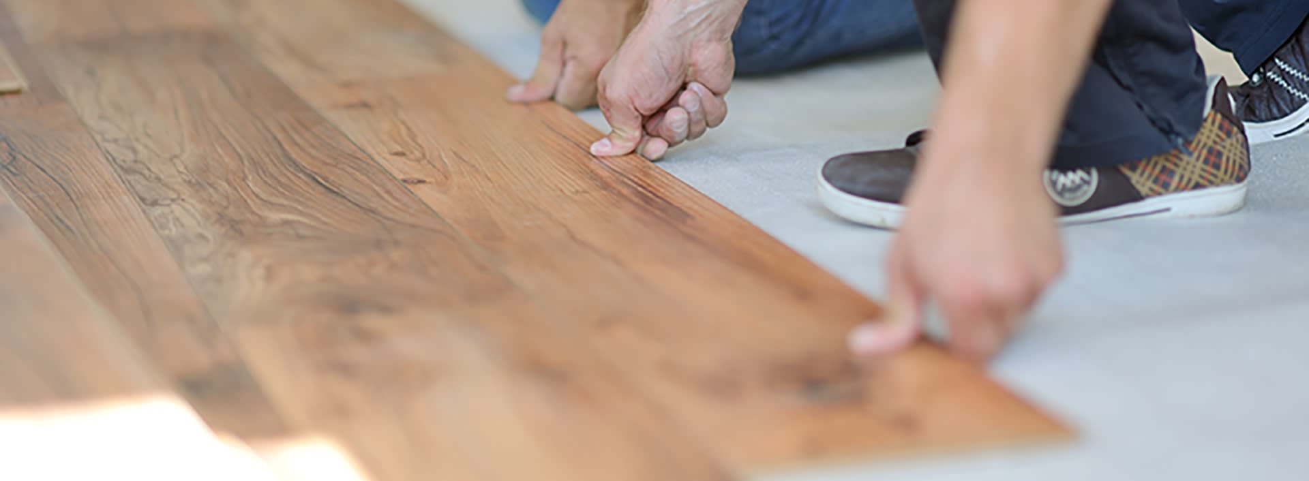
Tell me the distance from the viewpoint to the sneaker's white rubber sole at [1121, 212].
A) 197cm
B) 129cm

B)

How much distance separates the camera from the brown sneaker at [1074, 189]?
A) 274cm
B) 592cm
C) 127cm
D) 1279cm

C)

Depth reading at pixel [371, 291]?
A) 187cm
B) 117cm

B)

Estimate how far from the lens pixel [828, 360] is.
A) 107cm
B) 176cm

A)

